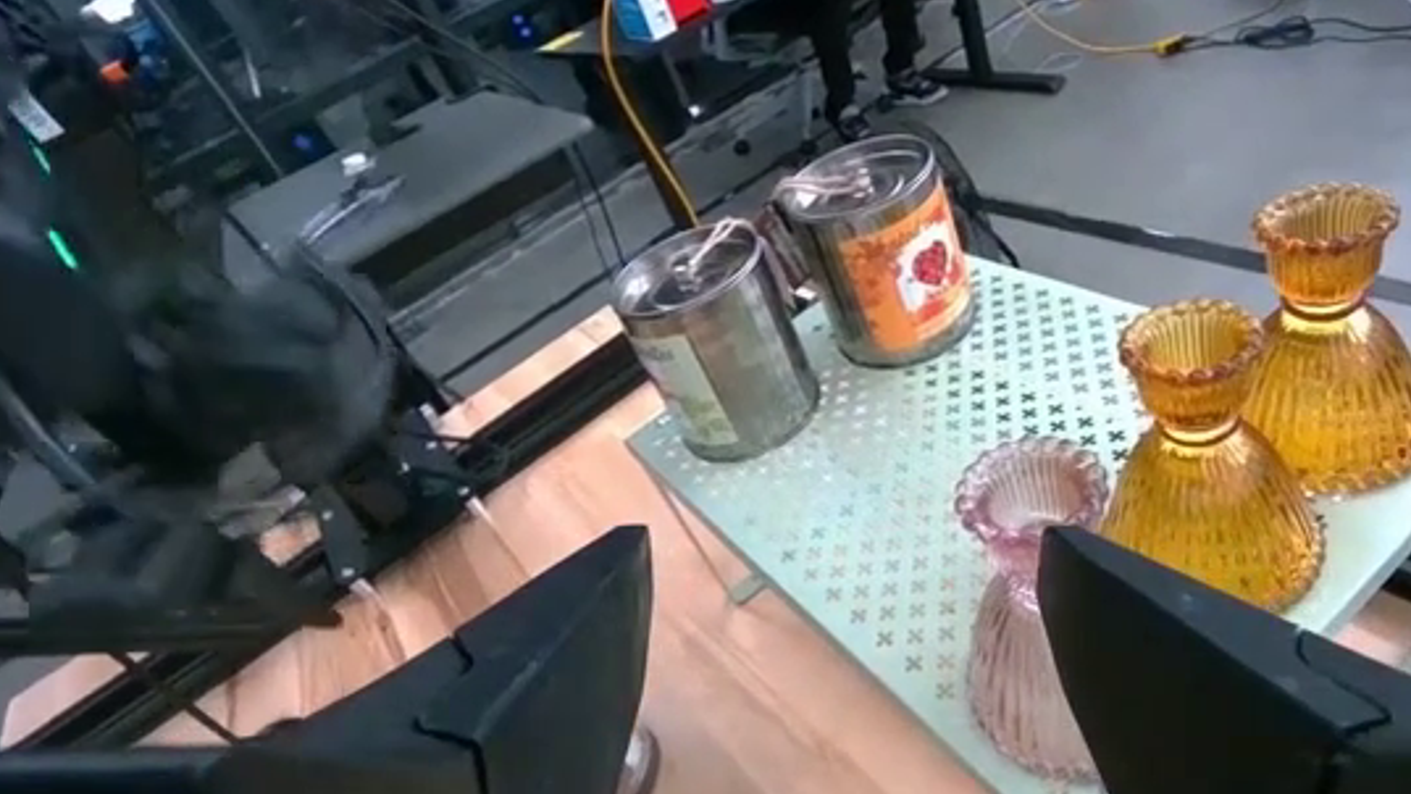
Q: If the camera rolled a half turn around its lens axis, which side of the image would the pink holder at pixel (1031, 487) be on, right or left?
A: Left.
Q: Which side of centre would the pink holder at pixel (1031, 487) appear on in a copy of this photo wrongly mirrored left-to-right once, right or left?
A: Left.
